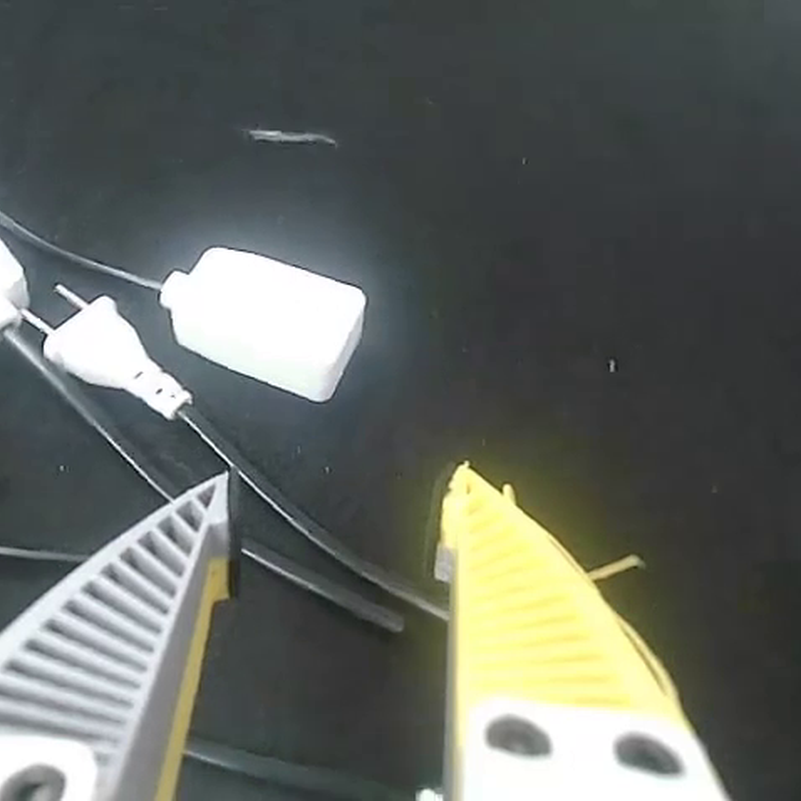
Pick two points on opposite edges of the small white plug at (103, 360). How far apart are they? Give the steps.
True size ≈ 1.9 cm
Endpoints: (80, 380), (136, 334)
Apparent size = √((136 − 80)² + (380 − 334)²) = 72 px
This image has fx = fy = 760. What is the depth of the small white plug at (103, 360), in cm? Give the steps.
Distance = focal length × true size ÷ apparent size = 760 × 1.9 ÷ 72 = 20.1 cm
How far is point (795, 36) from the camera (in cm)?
34.8
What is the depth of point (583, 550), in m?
0.203
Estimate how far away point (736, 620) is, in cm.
19.8
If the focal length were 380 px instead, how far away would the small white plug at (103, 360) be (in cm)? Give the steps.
Distance = focal length × true size ÷ apparent size = 380 × 1.9 ÷ 72 = 10.0 cm
